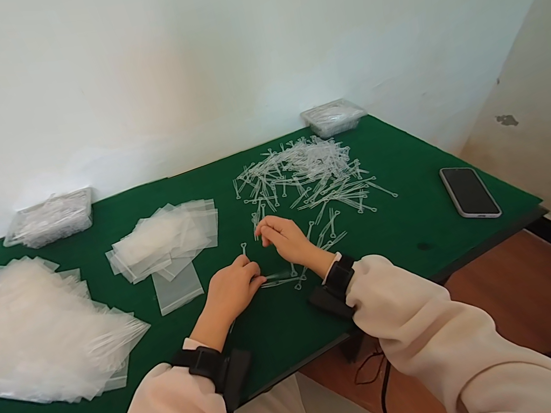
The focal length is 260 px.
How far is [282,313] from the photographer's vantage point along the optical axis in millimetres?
489

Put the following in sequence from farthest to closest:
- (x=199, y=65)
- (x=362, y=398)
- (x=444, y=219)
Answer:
1. (x=362, y=398)
2. (x=199, y=65)
3. (x=444, y=219)

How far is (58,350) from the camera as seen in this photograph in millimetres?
400

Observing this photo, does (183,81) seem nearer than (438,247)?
No

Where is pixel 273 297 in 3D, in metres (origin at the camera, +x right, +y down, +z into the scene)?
(-0.003, 0.176, 0.497)

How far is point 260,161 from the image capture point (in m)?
0.764

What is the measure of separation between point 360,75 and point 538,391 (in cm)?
86.8

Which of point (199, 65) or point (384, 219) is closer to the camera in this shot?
point (384, 219)

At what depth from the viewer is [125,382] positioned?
39.7cm

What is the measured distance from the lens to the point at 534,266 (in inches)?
45.18

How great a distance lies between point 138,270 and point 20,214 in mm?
372

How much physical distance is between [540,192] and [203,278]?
1.614 metres

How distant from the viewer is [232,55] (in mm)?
755

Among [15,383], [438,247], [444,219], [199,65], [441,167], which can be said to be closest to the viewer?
[15,383]

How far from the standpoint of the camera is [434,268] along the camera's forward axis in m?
0.477

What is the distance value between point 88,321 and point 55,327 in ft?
0.143

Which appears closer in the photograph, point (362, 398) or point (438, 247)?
point (438, 247)

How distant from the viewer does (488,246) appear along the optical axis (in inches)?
18.88

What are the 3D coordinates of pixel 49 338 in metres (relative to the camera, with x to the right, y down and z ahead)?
(-0.357, 0.209, 0.407)

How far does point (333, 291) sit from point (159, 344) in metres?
0.307

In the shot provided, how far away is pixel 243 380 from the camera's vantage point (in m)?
0.372

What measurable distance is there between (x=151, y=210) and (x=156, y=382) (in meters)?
0.430

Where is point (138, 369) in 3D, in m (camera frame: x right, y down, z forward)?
(-0.219, 0.260, 0.411)
